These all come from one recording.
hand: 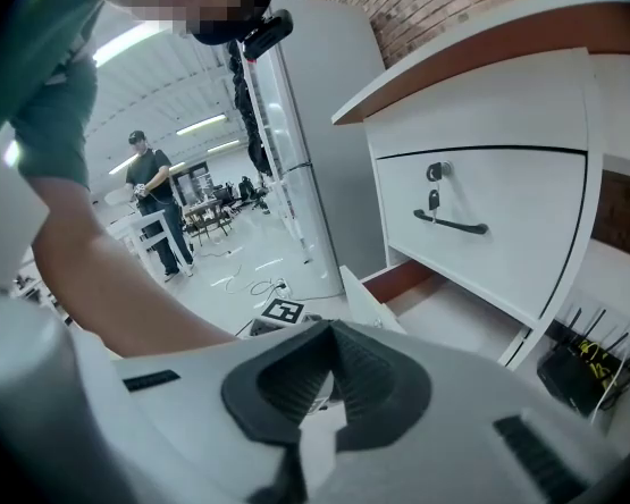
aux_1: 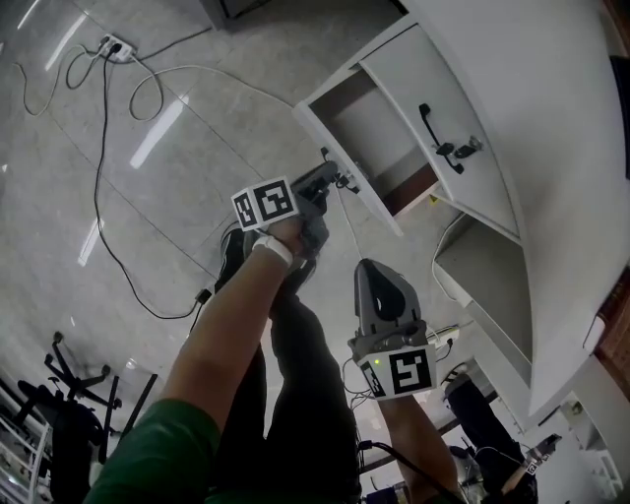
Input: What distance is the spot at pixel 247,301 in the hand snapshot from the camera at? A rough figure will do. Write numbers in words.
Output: One thousand one hundred twenty-eight millimetres
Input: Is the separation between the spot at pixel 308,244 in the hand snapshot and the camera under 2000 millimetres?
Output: Yes
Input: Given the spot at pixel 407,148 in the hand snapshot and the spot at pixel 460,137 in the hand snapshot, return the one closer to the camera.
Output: The spot at pixel 460,137 in the hand snapshot
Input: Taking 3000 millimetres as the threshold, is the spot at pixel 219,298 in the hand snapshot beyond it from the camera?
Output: No
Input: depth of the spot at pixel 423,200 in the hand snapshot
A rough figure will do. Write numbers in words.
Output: Two hundred seventeen millimetres
